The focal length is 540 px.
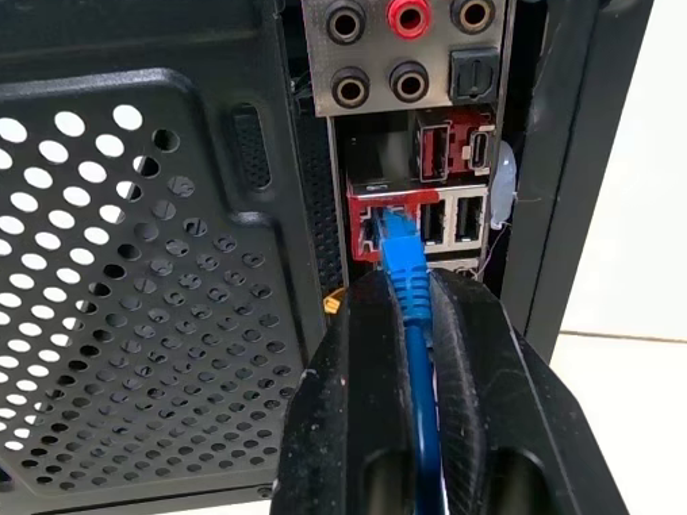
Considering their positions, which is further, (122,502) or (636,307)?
(636,307)

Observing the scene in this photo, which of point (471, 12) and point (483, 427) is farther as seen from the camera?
point (471, 12)

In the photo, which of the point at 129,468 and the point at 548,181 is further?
the point at 129,468

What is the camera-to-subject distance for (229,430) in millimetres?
170

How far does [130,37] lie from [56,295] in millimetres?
66

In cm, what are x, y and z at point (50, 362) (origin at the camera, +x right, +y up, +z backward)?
(-7.6, -2.7, -14.0)

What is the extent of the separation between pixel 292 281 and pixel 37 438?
0.097 m

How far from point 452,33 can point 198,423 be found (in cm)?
13.2

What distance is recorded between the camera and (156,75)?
3.66 inches

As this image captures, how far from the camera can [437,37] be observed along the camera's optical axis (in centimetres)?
9.5

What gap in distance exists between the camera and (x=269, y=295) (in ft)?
0.431

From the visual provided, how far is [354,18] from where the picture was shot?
0.090 metres

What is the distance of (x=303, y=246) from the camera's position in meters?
0.123

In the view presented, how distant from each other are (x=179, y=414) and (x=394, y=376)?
0.115 meters

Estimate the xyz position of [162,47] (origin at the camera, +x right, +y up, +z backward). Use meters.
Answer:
(-0.031, 0.036, -0.091)

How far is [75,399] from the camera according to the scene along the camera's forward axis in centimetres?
15.2

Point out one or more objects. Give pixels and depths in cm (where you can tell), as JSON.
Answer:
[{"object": "blue ethernet cable", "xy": [405, 271]}, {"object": "black computer tower", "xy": [91, 254], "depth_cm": 11.8}, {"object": "port", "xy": [375, 223], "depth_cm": 12.0}]

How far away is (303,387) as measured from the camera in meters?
0.069
